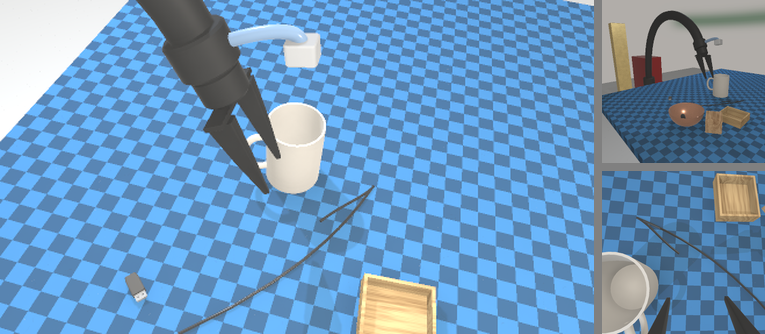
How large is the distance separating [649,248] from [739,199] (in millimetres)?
218

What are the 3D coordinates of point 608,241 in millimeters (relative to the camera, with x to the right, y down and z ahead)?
(-138, -21, 266)

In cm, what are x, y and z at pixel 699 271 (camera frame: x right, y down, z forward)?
(3.0, 3.6, 27.0)

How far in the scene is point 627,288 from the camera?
250mm

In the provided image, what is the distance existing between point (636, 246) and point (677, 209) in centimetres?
11.1

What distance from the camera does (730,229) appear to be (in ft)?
0.957

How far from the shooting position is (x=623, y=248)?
266 mm

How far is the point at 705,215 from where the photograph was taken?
293mm

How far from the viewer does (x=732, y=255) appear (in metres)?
0.282

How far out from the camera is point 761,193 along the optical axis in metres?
0.315

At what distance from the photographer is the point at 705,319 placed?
0.255 m

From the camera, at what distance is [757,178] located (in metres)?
0.321

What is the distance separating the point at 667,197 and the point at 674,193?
17 millimetres

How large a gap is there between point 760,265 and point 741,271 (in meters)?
0.044

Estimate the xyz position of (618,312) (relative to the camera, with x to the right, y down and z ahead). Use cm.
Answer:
(-9.7, 9.0, 21.7)

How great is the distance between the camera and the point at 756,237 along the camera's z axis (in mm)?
294
